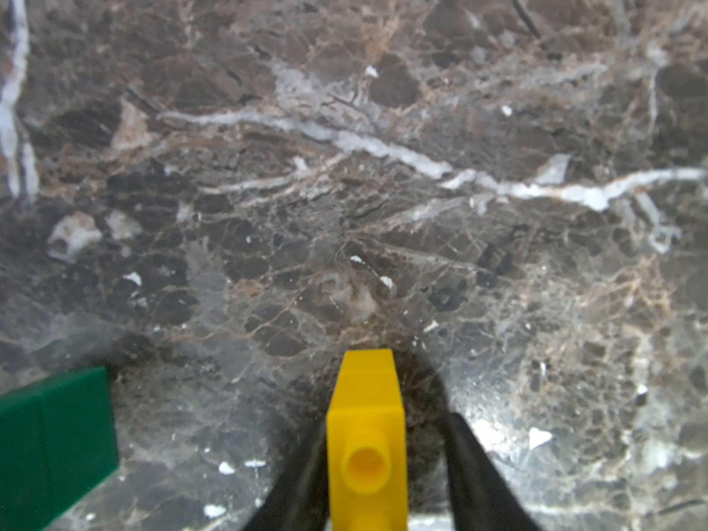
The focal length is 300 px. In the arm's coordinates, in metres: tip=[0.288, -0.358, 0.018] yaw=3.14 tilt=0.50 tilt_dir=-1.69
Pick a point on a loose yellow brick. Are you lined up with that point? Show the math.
Loose yellow brick: at (366, 436)
Where the gripper would land: (384, 425)
Gap right in the picture ≈ -0.006 m
Gap up in the picture ≈ 0.017 m (measured parallel to the ground, though from here the point appears below the landing spot)
Picture right, in the arm's axes = (cos(yaw), sin(yaw)) = (cos(3.14), sin(3.14)) = (-1.000, 0.002)
Picture up, in the arm's axes = (-sin(yaw), cos(yaw)) = (-0.002, -1.000)
Move = gap right × picture right + gap up × picture up = -0.006 × (-1.000, 0.002) + 0.017 × (-0.002, -1.000) = (0.006, -0.017) m
New position = tip + move = (0.288, -0.358) + (0.006, -0.017) = (0.294, -0.375) m
Length of the move = √(0.006² + (-0.017)²) = 0.018 m
Lined up (within 0.02 m)? 0.018 < 0.02, so yes
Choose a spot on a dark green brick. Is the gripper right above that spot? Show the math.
Dark green brick: at (36, 436)
Where the gripper would land: (384, 425)
Gap right in the picture ≈ -0.090 m
Gap up in the picture ≈ 0.007 m (measured parallel to the ground, though from here the point appears below the landing spot)
Picture right, in the arm's axes = (cos(yaw), sin(yaw)) = (cos(3.14), sin(3.14)) = (-1.000, 0.002)
Picture up, in the arm's axes = (-sin(yaw), cos(yaw)) = (-0.002, -1.000)
Move = gap right × picture right + gap up × picture up = -0.090 × (-1.000, 0.002) + 0.007 × (-0.002, -1.000) = (0.090, -0.007) m
New position = tip + move = (0.288, -0.358) + (0.090, -0.007) = (0.378, -0.365) m
Length of the move = √(0.090² + (-0.007)²) = 0.090 m
Lined up (within 0.02 m)? 0.090 ≥ 0.02, so no
